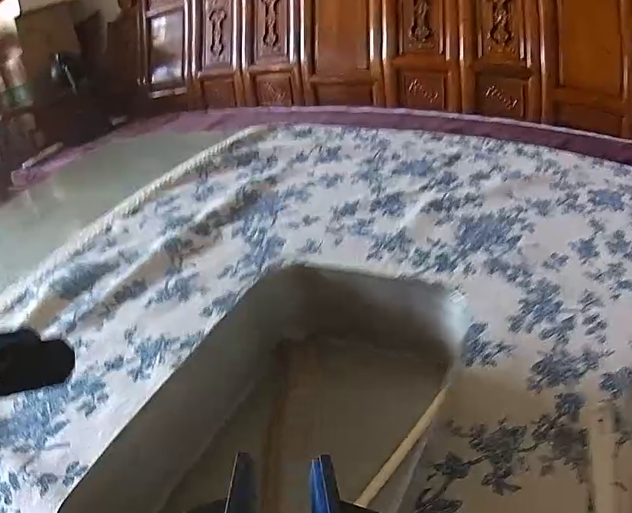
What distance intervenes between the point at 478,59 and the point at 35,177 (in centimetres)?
137.8

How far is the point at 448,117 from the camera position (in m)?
1.16

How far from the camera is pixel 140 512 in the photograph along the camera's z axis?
0.19 meters

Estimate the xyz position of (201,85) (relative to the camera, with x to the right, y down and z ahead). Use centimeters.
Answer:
(-39.9, -63.9, 160.6)

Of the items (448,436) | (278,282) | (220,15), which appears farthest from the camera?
(220,15)

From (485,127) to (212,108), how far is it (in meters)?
0.96

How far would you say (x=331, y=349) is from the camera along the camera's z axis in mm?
289

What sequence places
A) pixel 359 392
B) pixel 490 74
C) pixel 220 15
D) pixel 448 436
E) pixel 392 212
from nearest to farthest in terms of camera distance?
1. pixel 448 436
2. pixel 359 392
3. pixel 392 212
4. pixel 490 74
5. pixel 220 15

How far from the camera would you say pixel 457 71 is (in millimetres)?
1195

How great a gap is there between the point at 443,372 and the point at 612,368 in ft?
0.38

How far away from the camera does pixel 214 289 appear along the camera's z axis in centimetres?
37.0

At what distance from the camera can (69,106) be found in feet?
5.31

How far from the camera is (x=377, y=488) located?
19.9 cm

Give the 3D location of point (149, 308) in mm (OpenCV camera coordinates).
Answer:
(-133, 39, 358)

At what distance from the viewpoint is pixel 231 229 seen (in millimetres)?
459

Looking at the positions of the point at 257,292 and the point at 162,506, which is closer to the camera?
the point at 162,506

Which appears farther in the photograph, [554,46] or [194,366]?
[554,46]

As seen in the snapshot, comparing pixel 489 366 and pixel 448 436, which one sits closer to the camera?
pixel 448 436

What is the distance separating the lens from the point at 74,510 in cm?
15.2

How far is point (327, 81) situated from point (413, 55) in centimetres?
28.3

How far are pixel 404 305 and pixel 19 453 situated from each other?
0.837 ft

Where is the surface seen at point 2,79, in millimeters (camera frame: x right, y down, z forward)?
(-1246, -811, 1541)

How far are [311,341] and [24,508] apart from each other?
0.677 feet
